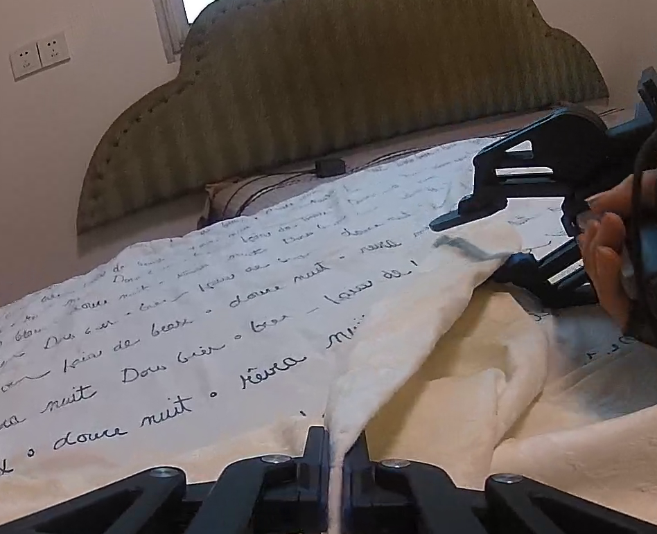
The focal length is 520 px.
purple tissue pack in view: No.
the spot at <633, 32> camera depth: 5.8 ft.
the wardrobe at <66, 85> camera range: Not in frame.
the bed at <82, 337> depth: 1.5 ft.
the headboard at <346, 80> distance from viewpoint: 5.1 ft.
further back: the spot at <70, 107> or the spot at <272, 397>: The spot at <70, 107>.
